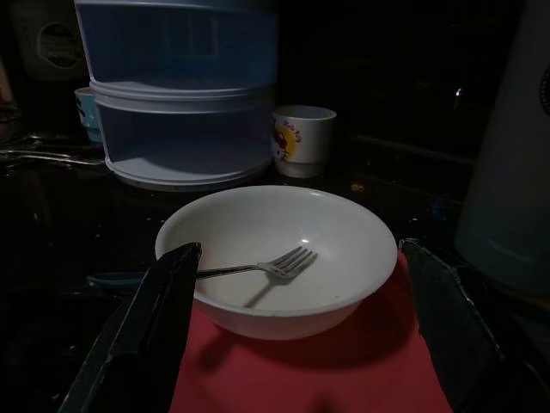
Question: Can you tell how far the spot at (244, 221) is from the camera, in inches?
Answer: About 11.2 inches from the camera.

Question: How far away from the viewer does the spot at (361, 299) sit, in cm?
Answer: Somewhere near 17.5 centimetres.

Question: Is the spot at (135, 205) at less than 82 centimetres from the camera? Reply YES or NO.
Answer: YES

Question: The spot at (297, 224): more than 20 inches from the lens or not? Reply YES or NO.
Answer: NO

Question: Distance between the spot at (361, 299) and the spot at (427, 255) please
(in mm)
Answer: ~91 millimetres

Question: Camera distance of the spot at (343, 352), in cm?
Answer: Roughly 19.8 centimetres.

